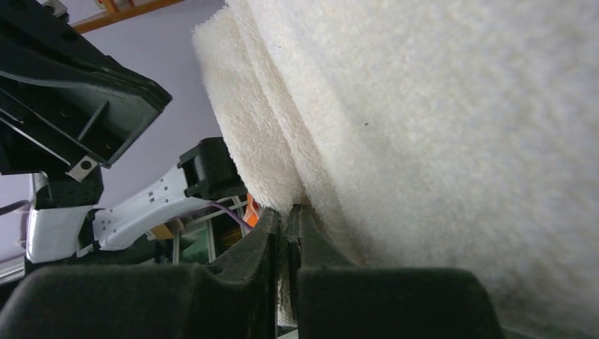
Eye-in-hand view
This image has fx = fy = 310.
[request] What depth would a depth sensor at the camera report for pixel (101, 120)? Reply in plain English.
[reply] Estimated at 181 mm.
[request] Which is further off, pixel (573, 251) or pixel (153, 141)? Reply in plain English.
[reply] Pixel (153, 141) is further away.
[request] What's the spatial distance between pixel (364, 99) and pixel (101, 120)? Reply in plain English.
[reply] Around 161 mm.
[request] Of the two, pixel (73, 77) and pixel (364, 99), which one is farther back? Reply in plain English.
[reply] That would be pixel (73, 77).
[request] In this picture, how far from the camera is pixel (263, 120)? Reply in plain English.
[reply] 151 mm from the camera.
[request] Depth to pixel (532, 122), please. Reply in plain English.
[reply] 60 mm from the camera.
